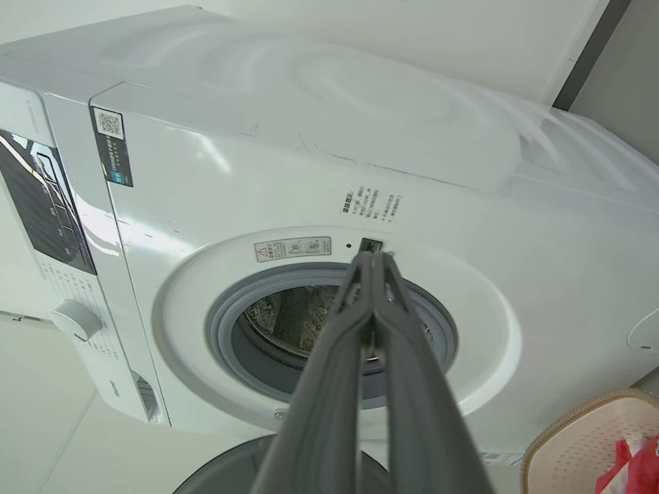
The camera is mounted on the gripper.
The z-distance from the camera to the point at (603, 43) is 66.8 cm.
The distance between the lens and the point at (96, 210) is 34.2 cm.
Of the point at (16, 97) and the point at (95, 337), the camera is farther from the point at (95, 337).
The range from the camera to the point at (42, 123) is 29.1 cm.
From the viewpoint of this photo, the point at (40, 441) is 108.5 cm away.
The point at (47, 132) is at a depth of 29.5 cm.
distance from the point at (42, 123) to the point at (96, 210) is roughly 8.4 cm
